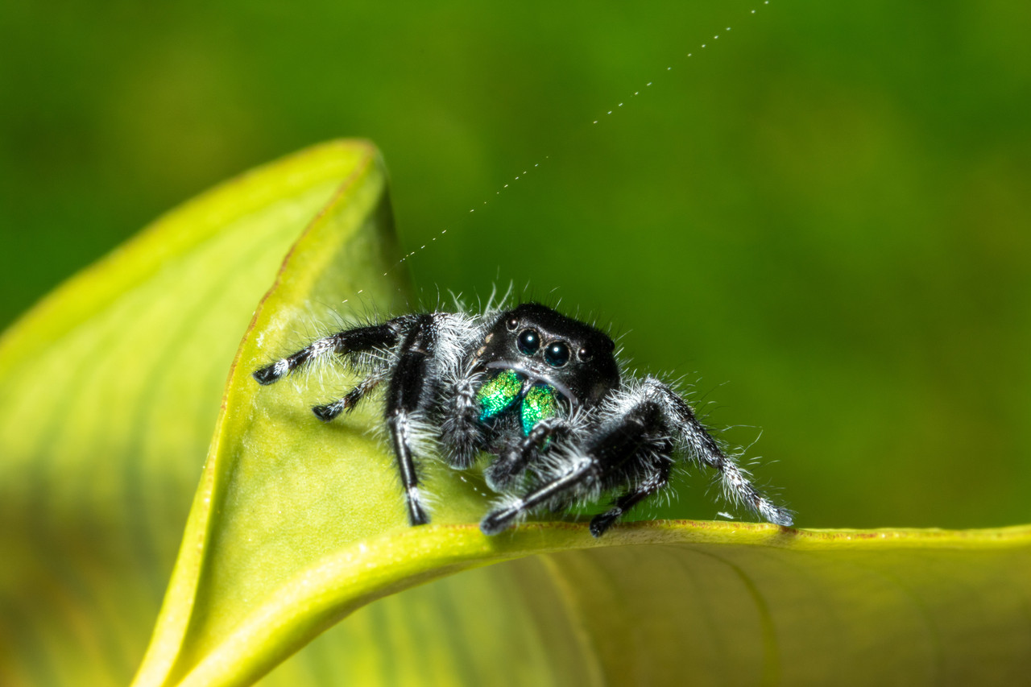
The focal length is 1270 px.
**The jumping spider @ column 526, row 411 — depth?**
41 mm.

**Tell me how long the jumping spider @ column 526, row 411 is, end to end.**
18 mm.

